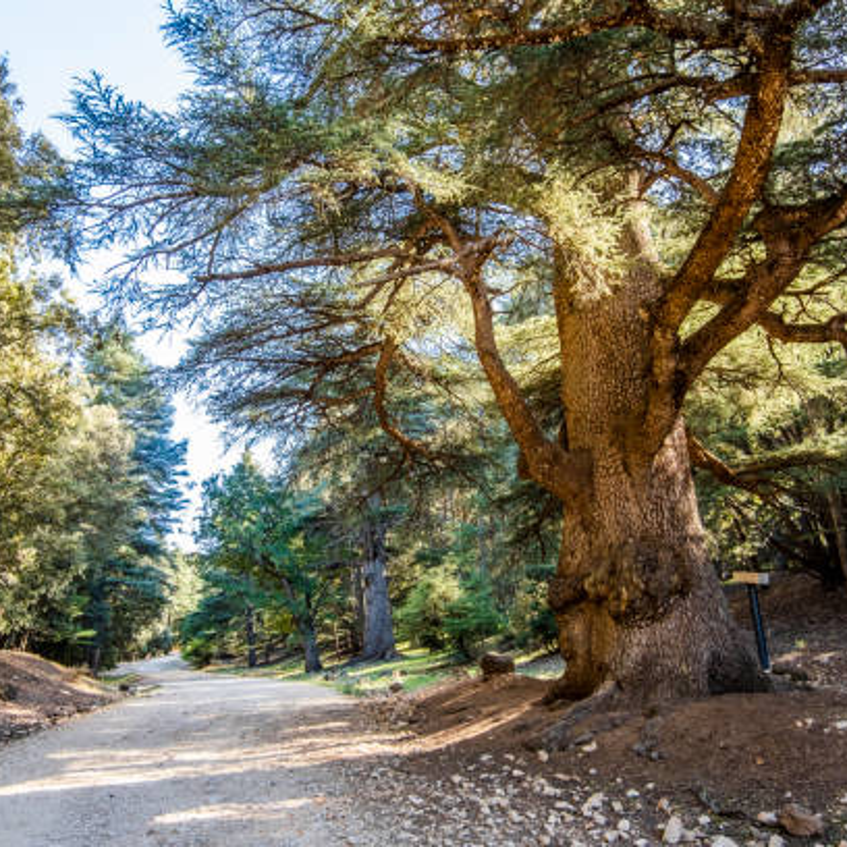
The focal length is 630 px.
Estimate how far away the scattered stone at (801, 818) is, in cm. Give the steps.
Endpoints: (778, 813), (823, 831)
True size: about 24.6 cm
Size in the image = sqrt((823 - 778)^2 + (831 - 813)^2) = 48 px
Depth = focal length * true size / size in the image = 630 * 24.6 / 48 = 322.9 cm
